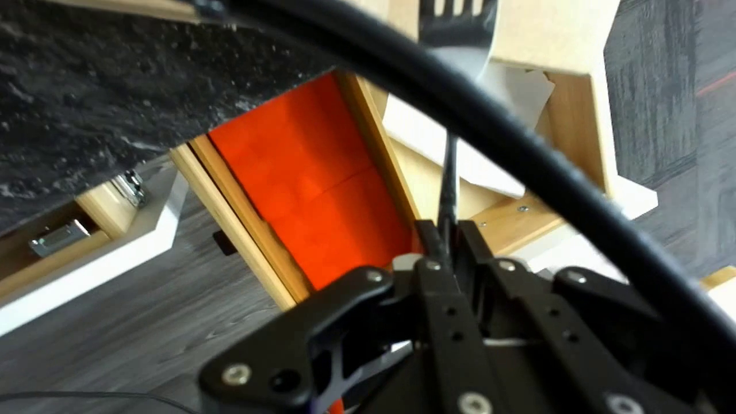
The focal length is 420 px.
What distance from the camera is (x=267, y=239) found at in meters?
0.44

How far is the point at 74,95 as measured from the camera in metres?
0.23

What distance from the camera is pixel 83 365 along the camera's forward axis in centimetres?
128.2

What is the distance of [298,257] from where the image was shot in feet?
1.55

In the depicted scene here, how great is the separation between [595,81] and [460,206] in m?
0.20

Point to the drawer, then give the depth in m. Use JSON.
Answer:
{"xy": [310, 184], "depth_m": 0.441}

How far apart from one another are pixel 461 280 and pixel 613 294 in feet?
0.17

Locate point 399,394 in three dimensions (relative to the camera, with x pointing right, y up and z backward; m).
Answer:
(0.006, -0.037, -0.082)

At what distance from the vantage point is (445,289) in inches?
4.52

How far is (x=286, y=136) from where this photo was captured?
41.2 cm

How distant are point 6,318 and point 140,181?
146mm

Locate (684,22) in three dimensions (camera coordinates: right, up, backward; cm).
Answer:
(107.9, 64.0, -145.4)

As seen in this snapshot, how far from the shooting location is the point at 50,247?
1.097ft

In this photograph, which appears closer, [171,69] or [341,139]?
[171,69]

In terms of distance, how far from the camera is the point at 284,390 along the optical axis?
0.285ft

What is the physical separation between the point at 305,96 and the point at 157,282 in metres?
1.06

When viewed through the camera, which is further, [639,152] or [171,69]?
[639,152]

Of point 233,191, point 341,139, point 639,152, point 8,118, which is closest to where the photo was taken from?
point 8,118
